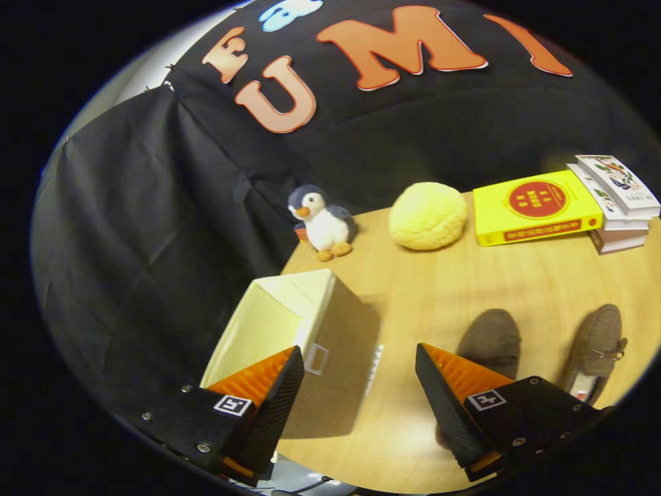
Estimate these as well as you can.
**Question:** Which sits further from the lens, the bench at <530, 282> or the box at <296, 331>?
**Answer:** The box.

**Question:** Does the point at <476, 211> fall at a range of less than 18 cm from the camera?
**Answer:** No.

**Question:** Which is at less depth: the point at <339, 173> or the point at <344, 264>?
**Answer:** The point at <344, 264>.

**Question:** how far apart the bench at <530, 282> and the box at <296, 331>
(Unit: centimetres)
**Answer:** 45.0 cm.

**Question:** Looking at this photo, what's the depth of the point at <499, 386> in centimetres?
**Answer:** 5.7 cm.

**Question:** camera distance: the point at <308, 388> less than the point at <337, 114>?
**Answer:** Yes.

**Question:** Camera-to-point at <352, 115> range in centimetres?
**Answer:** 55.2 cm.

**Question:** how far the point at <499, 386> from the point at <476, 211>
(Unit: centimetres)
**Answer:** 44.4 cm.

